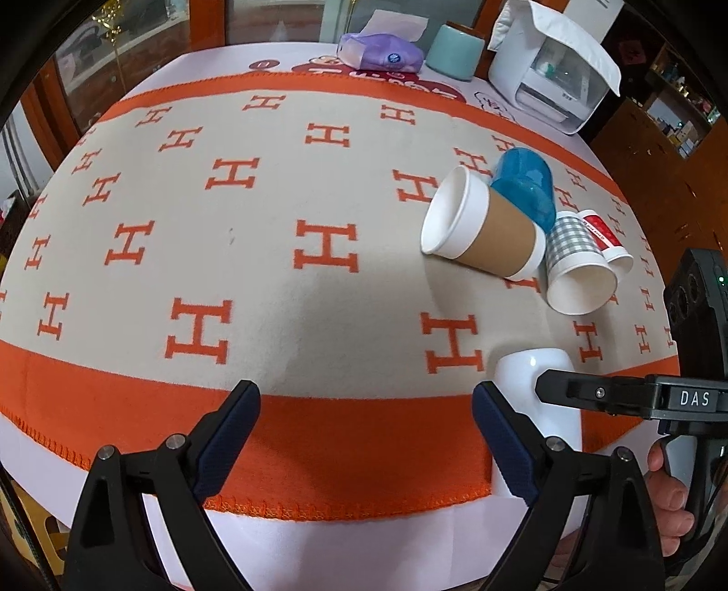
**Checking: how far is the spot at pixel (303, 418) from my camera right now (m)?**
The camera is 0.151 m from the spot at pixel (303, 418).

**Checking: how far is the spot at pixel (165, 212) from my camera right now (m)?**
The camera is 0.183 m from the spot at pixel (165, 212).

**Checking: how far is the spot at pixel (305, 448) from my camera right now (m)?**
The camera is 0.144 m from the spot at pixel (305, 448).

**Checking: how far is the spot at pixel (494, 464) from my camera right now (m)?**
The camera is 0.154 m from the spot at pixel (494, 464).

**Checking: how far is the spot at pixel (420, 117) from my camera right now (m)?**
The camera is 0.302 m from the spot at pixel (420, 117).

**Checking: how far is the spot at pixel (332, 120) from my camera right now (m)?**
The camera is 0.263 m from the spot at pixel (332, 120).

